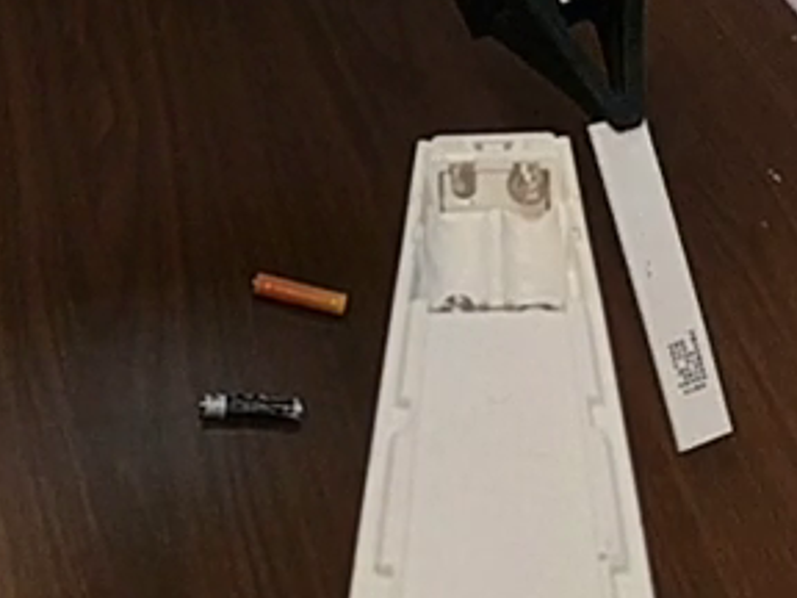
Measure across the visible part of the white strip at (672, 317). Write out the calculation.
True size: about 14.5 cm
Edge pixels: (620, 133), (708, 442)
Size in the image = sqrt((708 - 620)^2 + (442 - 133)^2) = 321 px
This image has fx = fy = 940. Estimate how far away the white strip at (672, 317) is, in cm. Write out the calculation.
Depth = focal length * true size / size in the image = 940 * 14.5 / 321 = 42.5 cm
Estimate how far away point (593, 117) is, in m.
0.416
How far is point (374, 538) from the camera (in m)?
0.086
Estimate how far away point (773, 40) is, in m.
0.771
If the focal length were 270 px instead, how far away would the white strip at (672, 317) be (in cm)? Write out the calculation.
Depth = focal length * true size / size in the image = 270 * 14.5 / 321 = 12.2 cm
